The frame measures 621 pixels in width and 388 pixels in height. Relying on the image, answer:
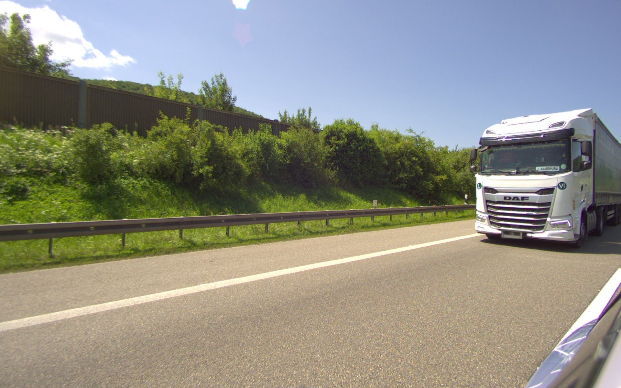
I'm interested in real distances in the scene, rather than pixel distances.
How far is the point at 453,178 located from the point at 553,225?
1494cm

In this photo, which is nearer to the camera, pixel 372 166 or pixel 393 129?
pixel 372 166

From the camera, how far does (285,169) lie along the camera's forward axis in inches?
645

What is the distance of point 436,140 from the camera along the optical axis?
23118mm

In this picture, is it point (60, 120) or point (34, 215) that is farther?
point (60, 120)

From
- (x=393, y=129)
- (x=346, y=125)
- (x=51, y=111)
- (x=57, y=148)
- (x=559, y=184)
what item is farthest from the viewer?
(x=393, y=129)

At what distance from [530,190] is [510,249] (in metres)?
1.70

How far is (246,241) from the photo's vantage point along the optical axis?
8.87 metres

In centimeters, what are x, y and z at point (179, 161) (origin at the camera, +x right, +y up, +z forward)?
(-483, 106, 1221)

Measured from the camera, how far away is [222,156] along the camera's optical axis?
12.7 metres

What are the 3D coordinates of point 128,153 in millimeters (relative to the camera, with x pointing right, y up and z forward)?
(-6508, 1301, 11761)

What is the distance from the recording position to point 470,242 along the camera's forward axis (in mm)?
9168

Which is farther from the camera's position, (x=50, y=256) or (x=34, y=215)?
(x=34, y=215)

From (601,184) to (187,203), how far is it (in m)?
14.2

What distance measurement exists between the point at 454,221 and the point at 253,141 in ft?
33.9

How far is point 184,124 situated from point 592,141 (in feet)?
46.7

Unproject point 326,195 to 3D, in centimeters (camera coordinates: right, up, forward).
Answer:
(105, -28, 1684)

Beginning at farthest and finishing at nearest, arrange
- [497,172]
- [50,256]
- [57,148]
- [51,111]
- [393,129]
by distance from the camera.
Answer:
[393,129], [51,111], [57,148], [497,172], [50,256]

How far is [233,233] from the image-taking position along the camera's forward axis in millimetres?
9395

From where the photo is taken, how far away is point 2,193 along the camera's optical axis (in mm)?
8810

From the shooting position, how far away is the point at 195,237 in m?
8.60

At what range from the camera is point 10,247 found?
20.7 feet

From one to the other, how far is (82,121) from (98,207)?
220 inches
